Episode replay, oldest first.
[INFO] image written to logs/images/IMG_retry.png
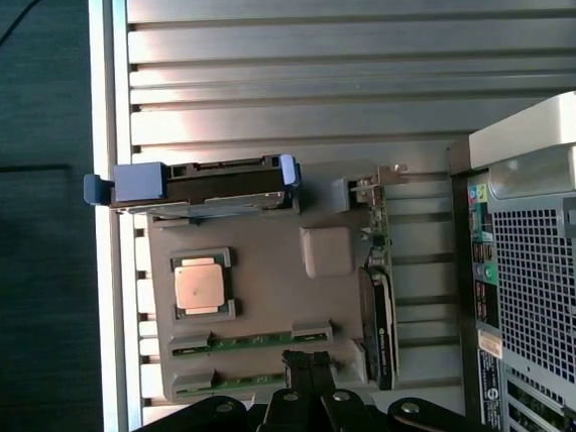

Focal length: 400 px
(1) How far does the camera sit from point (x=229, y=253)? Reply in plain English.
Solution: The distance between the lens and point (x=229, y=253) is 361mm.
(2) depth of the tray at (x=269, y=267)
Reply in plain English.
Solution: The distance between the lens and the tray at (x=269, y=267) is 370mm.
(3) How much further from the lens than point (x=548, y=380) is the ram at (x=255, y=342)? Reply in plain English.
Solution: Relative to the camera, the ram at (x=255, y=342) is deeper than point (x=548, y=380) by 81mm.
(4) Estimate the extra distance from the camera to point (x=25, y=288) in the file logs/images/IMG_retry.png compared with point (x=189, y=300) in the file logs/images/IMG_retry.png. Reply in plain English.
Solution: Behind point (x=189, y=300) in the file logs/images/IMG_retry.png, at a greater camera distance, sits point (x=25, y=288) in the file logs/images/IMG_retry.png, by 831mm.
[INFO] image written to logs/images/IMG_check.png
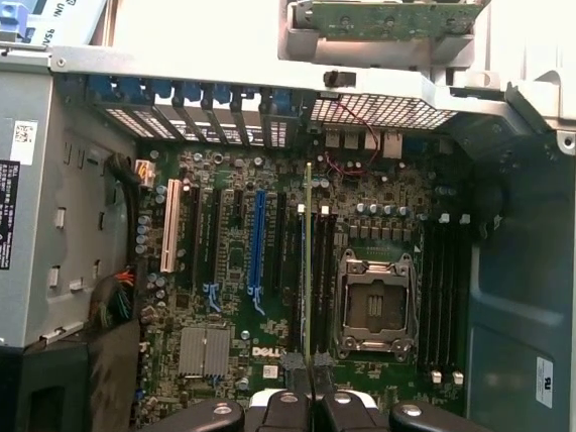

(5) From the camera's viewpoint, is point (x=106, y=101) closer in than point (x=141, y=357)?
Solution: yep
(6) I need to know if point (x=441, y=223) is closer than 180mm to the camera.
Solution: nope
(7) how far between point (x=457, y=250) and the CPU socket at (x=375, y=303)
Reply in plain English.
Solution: The segment joining point (x=457, y=250) and the CPU socket at (x=375, y=303) has a length of 95mm.
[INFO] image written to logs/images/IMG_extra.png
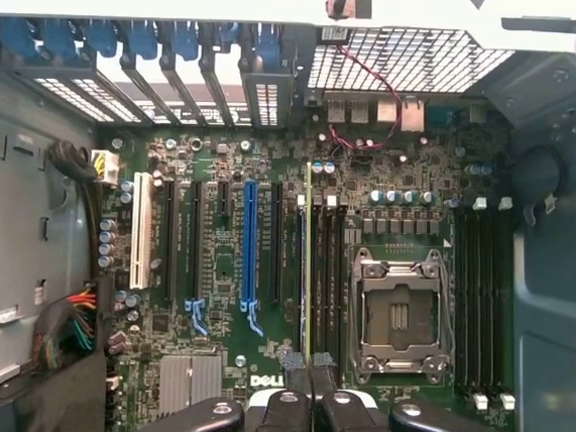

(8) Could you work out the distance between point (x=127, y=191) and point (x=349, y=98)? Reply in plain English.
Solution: The distance from point (x=127, y=191) to point (x=349, y=98) is 181mm.
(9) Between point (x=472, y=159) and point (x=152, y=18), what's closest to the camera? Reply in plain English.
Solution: Looking at point (x=472, y=159) and point (x=152, y=18), the camera sits closer to point (x=152, y=18).
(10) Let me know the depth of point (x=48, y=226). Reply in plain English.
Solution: The estimated depth of point (x=48, y=226) from the camera is 252mm.
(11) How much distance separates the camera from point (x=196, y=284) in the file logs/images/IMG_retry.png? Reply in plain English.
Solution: Point (x=196, y=284) in the file logs/images/IMG_retry.png lies at roughly 355mm from the camera.
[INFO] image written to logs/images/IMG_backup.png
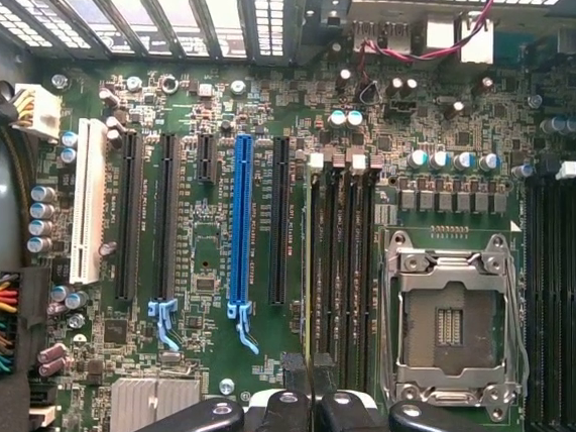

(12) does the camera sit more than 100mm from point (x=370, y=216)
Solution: yep
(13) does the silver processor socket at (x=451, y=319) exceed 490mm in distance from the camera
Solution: nope
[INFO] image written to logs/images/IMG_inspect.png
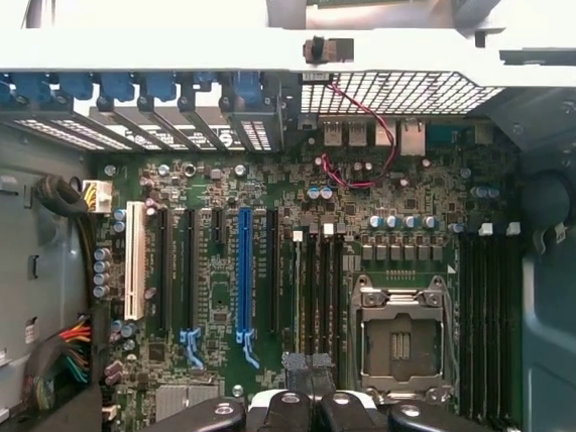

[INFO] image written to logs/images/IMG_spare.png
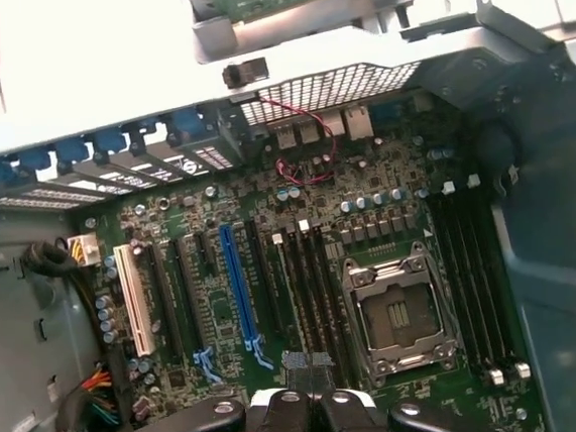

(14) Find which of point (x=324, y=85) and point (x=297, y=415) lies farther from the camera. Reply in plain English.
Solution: Checking point (x=324, y=85) against point (x=297, y=415), the farther from the camera turns out to be point (x=324, y=85).
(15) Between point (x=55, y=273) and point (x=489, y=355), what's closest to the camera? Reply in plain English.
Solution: Between point (x=55, y=273) and point (x=489, y=355), the one closer to the camera is point (x=55, y=273).
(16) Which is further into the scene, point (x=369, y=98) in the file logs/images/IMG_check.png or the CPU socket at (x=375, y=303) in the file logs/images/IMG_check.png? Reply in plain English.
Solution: Between point (x=369, y=98) in the file logs/images/IMG_check.png and the CPU socket at (x=375, y=303) in the file logs/images/IMG_check.png, the more distant from the lens is the CPU socket at (x=375, y=303) in the file logs/images/IMG_check.png.
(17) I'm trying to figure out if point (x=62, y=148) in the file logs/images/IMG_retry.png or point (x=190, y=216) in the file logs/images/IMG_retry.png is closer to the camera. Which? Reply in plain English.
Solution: Weighing point (x=62, y=148) in the file logs/images/IMG_retry.png against point (x=190, y=216) in the file logs/images/IMG_retry.png for camera distance, the nearer is point (x=190, y=216) in the file logs/images/IMG_retry.png.
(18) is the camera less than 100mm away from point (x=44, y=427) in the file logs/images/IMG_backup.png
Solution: nope
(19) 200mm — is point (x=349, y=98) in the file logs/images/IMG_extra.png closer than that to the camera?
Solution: nope
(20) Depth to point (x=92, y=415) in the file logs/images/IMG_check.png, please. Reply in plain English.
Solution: Relative to the camera, point (x=92, y=415) in the file logs/images/IMG_check.png sits at a depth of 268mm.
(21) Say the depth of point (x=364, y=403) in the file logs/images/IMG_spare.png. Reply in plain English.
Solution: Judging by eye, point (x=364, y=403) in the file logs/images/IMG_spare.png is 100mm from the camera.
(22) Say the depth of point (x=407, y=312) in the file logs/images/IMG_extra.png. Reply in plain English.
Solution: The camera is separated from point (x=407, y=312) in the file logs/images/IMG_extra.png by 306mm.
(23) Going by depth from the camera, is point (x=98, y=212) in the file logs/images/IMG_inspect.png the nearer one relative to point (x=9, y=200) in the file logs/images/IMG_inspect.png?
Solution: nope
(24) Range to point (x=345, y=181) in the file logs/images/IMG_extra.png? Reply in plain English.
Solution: Relative to the camera, point (x=345, y=181) in the file logs/images/IMG_extra.png sits at a depth of 313mm.
